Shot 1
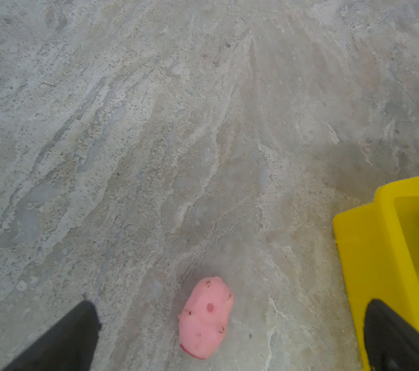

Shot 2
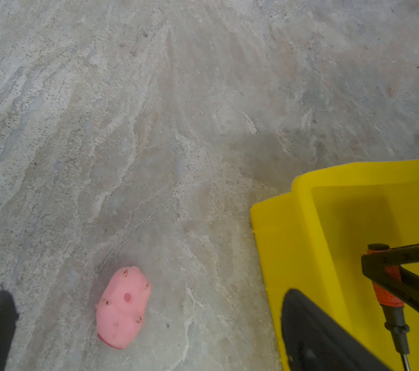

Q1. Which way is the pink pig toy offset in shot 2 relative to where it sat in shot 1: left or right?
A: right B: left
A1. B

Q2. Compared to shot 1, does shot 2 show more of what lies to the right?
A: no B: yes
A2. B

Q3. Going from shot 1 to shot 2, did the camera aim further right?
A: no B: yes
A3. B

